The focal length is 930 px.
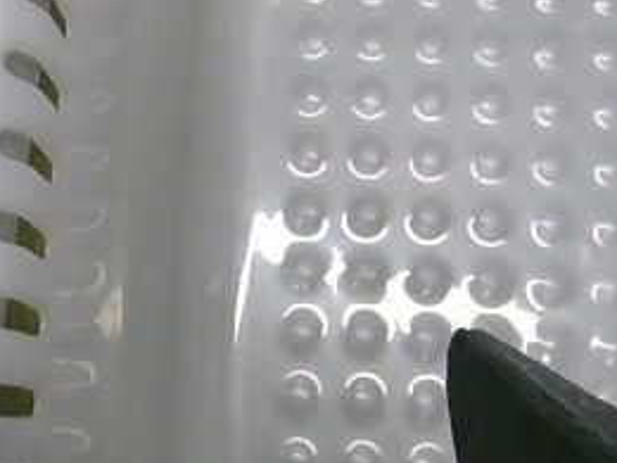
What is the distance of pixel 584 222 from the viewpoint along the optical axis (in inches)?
10.87

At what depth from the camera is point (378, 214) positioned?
26.9cm

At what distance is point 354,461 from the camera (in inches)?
9.96

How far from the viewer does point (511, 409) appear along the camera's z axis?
0.119 metres

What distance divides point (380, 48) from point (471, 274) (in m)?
0.072

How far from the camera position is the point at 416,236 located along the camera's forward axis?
0.884 ft

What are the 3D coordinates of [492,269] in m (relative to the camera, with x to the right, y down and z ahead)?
(0.052, 0.011, 0.270)

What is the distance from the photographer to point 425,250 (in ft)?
0.882

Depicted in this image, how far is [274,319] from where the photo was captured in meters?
0.260

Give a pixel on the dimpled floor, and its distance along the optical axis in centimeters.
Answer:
[532,86], 28.3 centimeters

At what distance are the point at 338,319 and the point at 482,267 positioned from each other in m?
0.044

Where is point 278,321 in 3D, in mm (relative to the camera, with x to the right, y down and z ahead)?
(-9, 25, 260)

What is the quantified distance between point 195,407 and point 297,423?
28mm

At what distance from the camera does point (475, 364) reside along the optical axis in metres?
0.135

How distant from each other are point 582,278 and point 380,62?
0.085 meters
